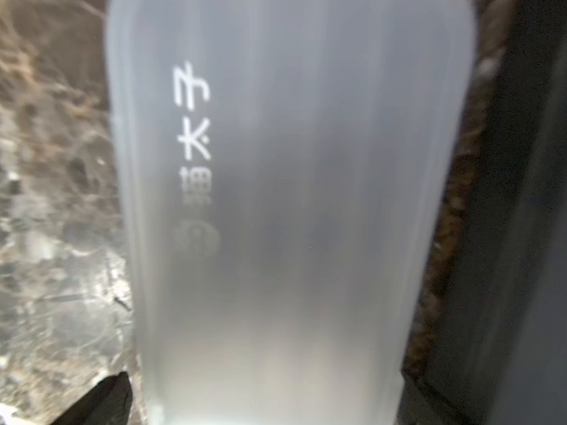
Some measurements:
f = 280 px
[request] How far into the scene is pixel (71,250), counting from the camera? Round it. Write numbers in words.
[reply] eight centimetres
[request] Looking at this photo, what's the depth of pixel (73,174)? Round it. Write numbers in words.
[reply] eight centimetres
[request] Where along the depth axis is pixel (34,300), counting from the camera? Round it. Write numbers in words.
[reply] nine centimetres
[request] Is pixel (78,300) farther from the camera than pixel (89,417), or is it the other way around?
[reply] pixel (78,300)
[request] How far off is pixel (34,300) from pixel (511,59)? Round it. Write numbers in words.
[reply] sixteen centimetres
